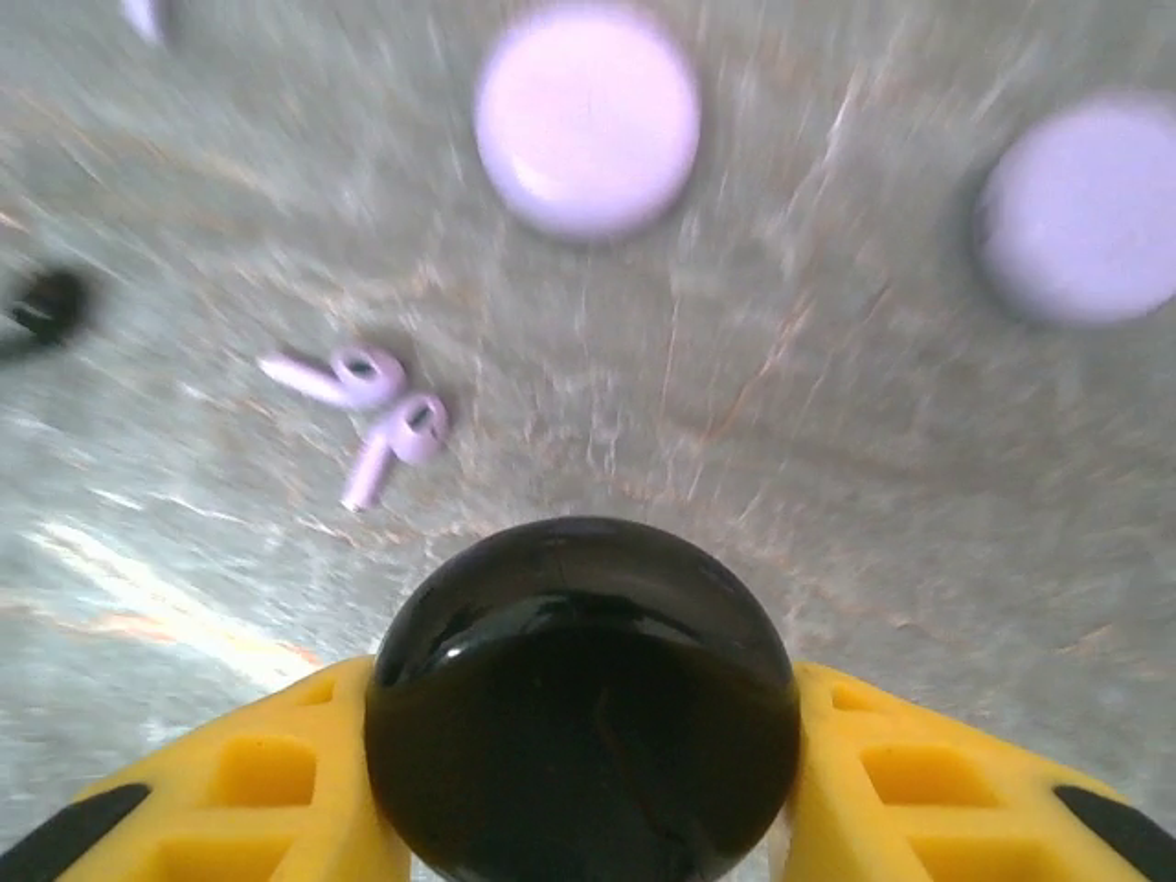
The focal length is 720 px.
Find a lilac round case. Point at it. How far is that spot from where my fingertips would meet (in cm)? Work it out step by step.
Where the fingertips would meet: at (598, 705), depth ~ 9.3 cm
Lilac round case: at (590, 109), depth ~ 15.0 cm
Ahead = object depth - fingertip depth = 15.0 - 9.3 = 5.7 cm
Right of the fingertips ~ -0.1 cm
Down from the fingertips ~ -10.4 cm
Total distance = sqrt(ahead**2 + right**2 + down**2) = sqrt(5.7**2 + (-0.1)**2 + (-10.4)**2) = 11.9 cm
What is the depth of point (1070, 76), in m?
0.174
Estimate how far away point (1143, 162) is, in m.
0.155
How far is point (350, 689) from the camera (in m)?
0.082
